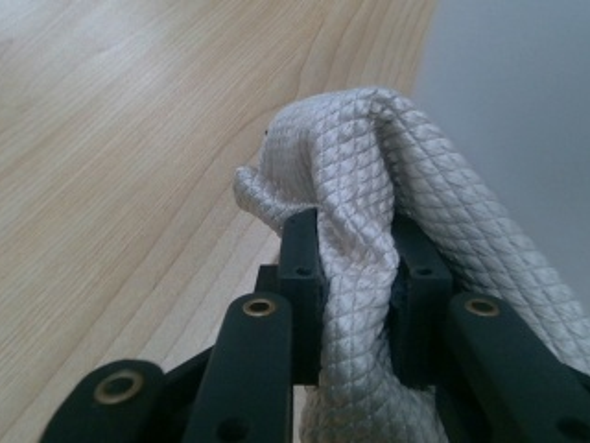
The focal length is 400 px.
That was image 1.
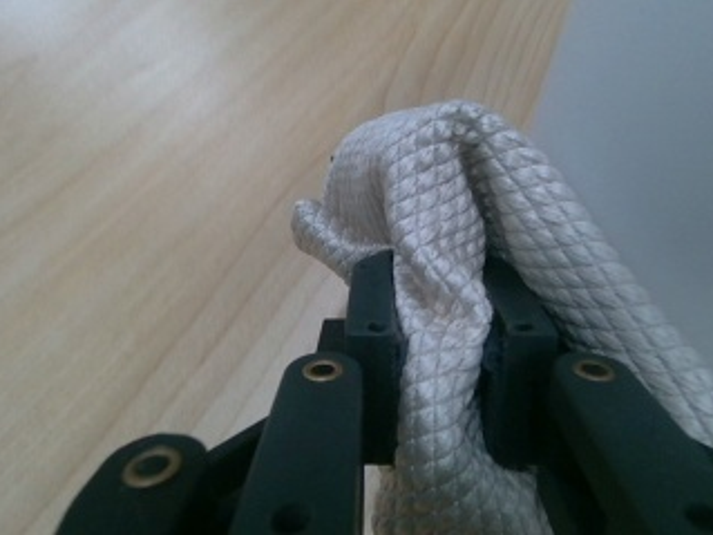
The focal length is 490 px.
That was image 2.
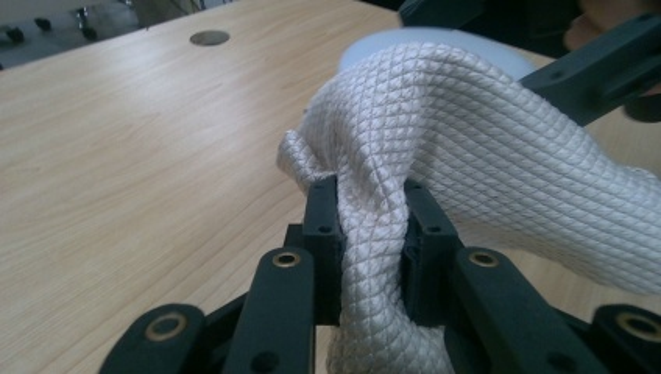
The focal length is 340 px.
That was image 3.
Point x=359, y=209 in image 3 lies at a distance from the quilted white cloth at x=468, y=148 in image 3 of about 0.038 m.
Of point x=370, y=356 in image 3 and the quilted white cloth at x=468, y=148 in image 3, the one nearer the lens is point x=370, y=356 in image 3.
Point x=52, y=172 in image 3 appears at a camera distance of 0.253 m.
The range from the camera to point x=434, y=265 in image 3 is 0.077 m.
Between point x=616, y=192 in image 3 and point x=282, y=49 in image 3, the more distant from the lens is point x=282, y=49 in image 3.
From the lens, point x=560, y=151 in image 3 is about 0.090 m away.
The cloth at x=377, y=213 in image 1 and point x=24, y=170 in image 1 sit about 0.169 m from each other.
